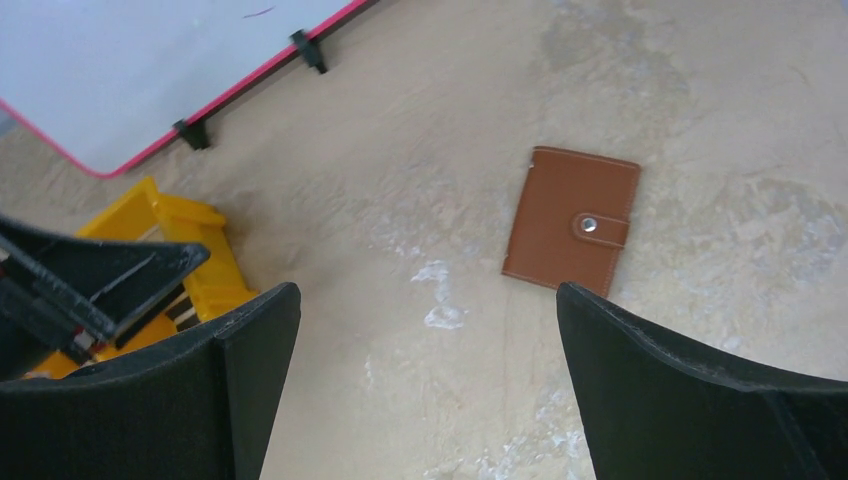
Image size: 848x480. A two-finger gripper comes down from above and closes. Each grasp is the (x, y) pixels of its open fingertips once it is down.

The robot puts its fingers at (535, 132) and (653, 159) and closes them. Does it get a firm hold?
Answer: No

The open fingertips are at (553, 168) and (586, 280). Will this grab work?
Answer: No

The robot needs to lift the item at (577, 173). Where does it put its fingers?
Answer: [[513, 209], [631, 238]]

